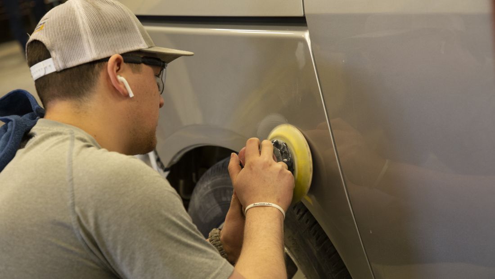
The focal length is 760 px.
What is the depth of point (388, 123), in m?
1.163
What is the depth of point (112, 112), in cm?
126.9
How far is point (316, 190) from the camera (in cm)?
133.4
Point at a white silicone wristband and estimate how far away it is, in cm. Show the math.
Pixel: (265, 204)
Endpoints: (247, 205), (283, 209)
Apparent span = √((283 − 247)² + (209 − 205)²) = 36 px
Physical span ≈ 6.0 cm
Depth = focal length × physical span ÷ apparent span = 760 × 6.0 ÷ 36 = 126.7 cm
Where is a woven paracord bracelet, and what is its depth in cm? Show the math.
Pixel: (217, 242)
Endpoints: (212, 229), (226, 258)
Apparent span = √((226 − 212)² + (258 − 229)²) = 32 px
Physical span ≈ 6.1 cm
Depth = focal length × physical span ÷ apparent span = 760 × 6.1 ÷ 32 = 144.9 cm
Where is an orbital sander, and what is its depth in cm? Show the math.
Pixel: (294, 157)
Endpoints: (282, 124), (306, 194)
Apparent span = √((306 − 282)² + (194 − 124)²) = 74 px
Physical span ≈ 12.8 cm
Depth = focal length × physical span ÷ apparent span = 760 × 12.8 ÷ 74 = 131.5 cm
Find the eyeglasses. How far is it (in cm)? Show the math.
Pixel: (149, 63)
Endpoints: (96, 60), (166, 75)
Apparent span = √((166 − 96)² + (75 − 60)²) = 72 px
Physical span ≈ 12.7 cm
Depth = focal length × physical span ÷ apparent span = 760 × 12.7 ÷ 72 = 134.1 cm
